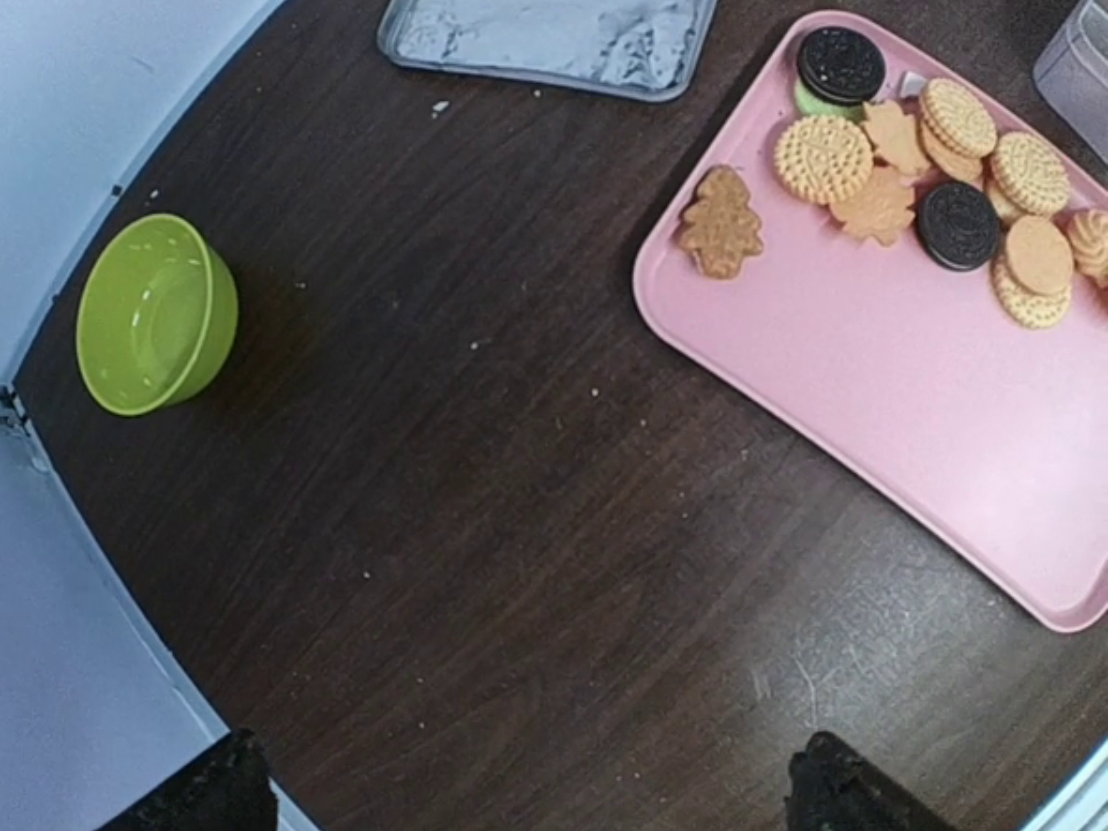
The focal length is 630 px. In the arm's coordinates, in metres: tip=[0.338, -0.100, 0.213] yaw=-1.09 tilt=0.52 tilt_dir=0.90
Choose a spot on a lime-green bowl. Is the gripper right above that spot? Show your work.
Lime-green bowl: pixel (156, 327)
Where the gripper would land: (629, 584)
Error right in the image ≈ -0.280 m
Error up in the image ≈ 0.139 m
Image right, in the arm's axes = (cos(yaw), sin(yaw)) = (cos(-1.09), sin(-1.09)) = (0.462, -0.887)
Image up, in the arm's axes = (-sin(yaw), cos(yaw)) = (0.887, 0.462)
Move = error right · image right + error up · image up = -0.280 · (0.462, -0.887) + 0.139 · (0.887, 0.462) = (-0.006, 0.313) m
New position = tip + move = (0.338, -0.100) + (-0.006, 0.313) = (0.332, 0.213) m
Length of the move = √((-0.006)² + 0.313²) = 0.313 m
Lined up (within 0.02 m)? 0.313 ≥ 0.02, so no
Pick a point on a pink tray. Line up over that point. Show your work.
Pink tray: pixel (889, 355)
Where the gripper would land: (629, 584)
Error right in the image ≈ 0.127 m
Error up in the image ≈ 0.107 m
Image right, in the arm's axes = (cos(yaw), sin(yaw)) = (cos(-1.09), sin(-1.09)) = (0.462, -0.887)
Image up, in the arm's axes = (-sin(yaw), cos(yaw)) = (0.887, 0.462)
Move = error right · image right + error up · image up = 0.127 · (0.462, -0.887) + 0.107 · (0.887, 0.462) = (0.154, -0.063) m
New position = tip + move = (0.338, -0.100) + (0.154, -0.063) = (0.492, -0.163) m
Length of the move = √(0.154² + (-0.063)²) = 0.166 m
Lined up to begin with (within 0.02 m)? 0.166 ≥ 0.02, so no
